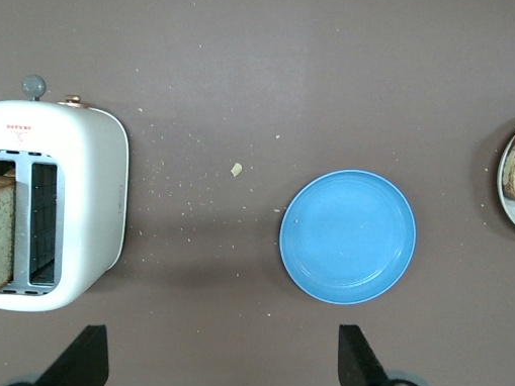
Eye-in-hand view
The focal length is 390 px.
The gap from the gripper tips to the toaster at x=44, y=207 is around 351 millimetres.
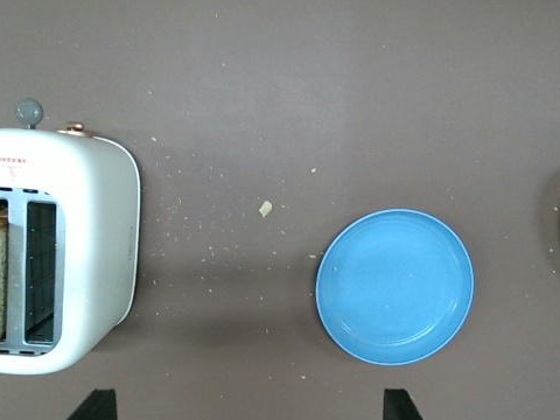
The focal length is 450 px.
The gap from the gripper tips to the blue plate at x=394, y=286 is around 440 millimetres.
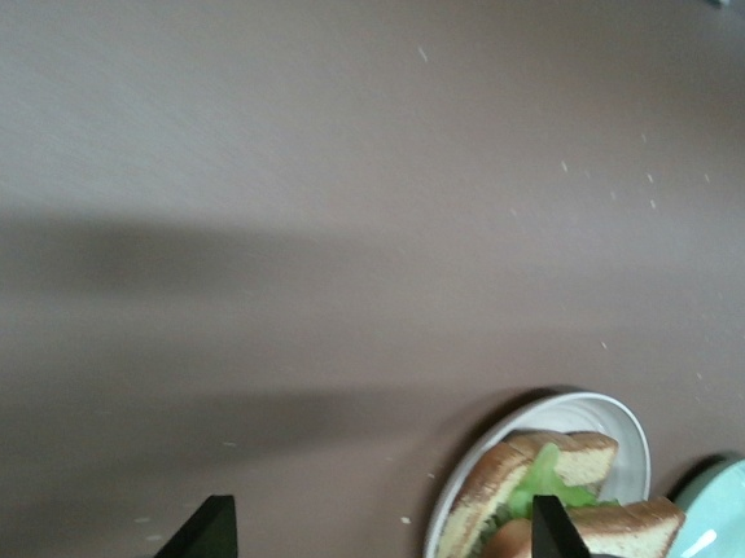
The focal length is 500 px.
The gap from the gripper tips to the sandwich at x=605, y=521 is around 183 millimetres.
